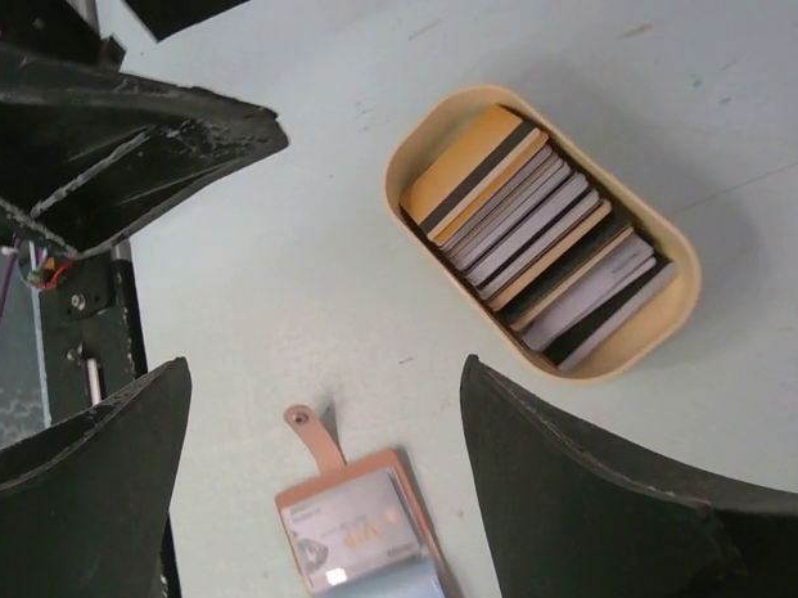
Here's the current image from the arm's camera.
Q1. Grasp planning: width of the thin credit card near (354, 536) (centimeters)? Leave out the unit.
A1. 6.0

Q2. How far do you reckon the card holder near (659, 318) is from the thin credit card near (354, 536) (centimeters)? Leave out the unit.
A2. 23.6

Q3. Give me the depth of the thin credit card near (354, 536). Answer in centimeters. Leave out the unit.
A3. 37.9

